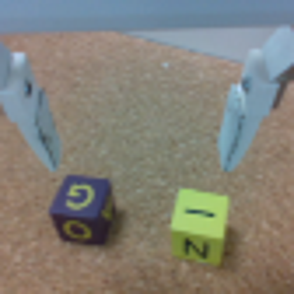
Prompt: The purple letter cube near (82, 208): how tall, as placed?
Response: 3.6 cm.

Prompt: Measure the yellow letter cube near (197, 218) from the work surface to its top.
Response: 3.6 cm.

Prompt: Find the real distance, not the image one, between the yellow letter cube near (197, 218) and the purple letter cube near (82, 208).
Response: 7.9 cm.

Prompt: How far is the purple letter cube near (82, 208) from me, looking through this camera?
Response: 25.3 cm.

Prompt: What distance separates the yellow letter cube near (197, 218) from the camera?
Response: 24.3 cm.

